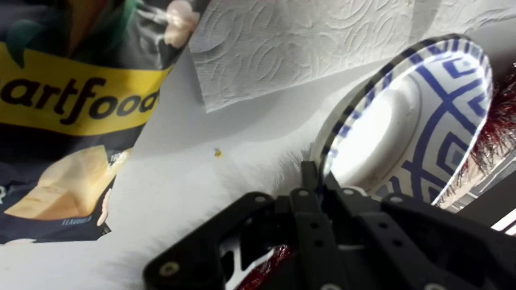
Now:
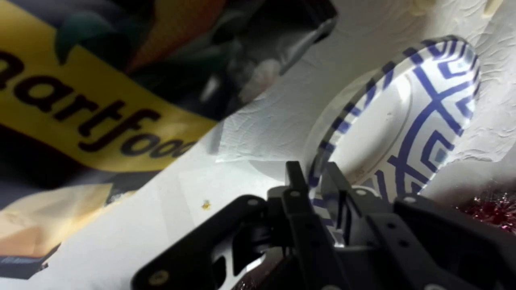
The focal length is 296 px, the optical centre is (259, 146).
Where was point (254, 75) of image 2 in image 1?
[169, 20]
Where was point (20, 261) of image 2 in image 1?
[75, 222]
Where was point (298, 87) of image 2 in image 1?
[251, 19]
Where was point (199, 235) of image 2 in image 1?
on the gripper
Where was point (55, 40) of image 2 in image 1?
[8, 51]
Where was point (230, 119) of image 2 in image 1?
[200, 70]
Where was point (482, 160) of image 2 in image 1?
[503, 21]
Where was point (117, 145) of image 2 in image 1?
[85, 113]
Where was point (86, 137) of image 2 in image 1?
[62, 114]
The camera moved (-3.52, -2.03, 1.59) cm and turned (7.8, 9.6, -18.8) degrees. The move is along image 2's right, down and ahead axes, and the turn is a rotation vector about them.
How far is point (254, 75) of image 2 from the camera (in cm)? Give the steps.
Match in image 1: (169, 20)
Lens distortion: small
Corrected for the turn = (169, 20) rotated by (-7.8, -9.6, 18.8) degrees = (159, 30)
Parallax in x = 159 - 254 = -95 px
Pixels from centre = 159 - 259 = -100 px
Depth = (focal length × move right - pixels from centre × move ahead) / parallax = (296 × (-3.52) - (-100) × 1.59) / (-95) = (-1041.92 - (-159)) / (-95) = -882.92 / (-95) = 9.3 cm
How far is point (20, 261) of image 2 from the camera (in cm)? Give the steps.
Match in image 1: (75, 222)
Lens distortion: small
Corrected for the turn = (75, 222) rotated by (-7.8, -9.6, 18.8) degrees = (-36, 195)
Parallax in y = 195 - 261 = -66 px
Pixels from centre = 195 - 146 = 49 px
Depth = (focal length × move down - pixels from centre × move ahead) / parallax = (296 × (-2.03) - 49 × 1.59) / (-66) = (-600.88 - 77.91) / (-66) = -678.79 / (-66) = 10.3 cm
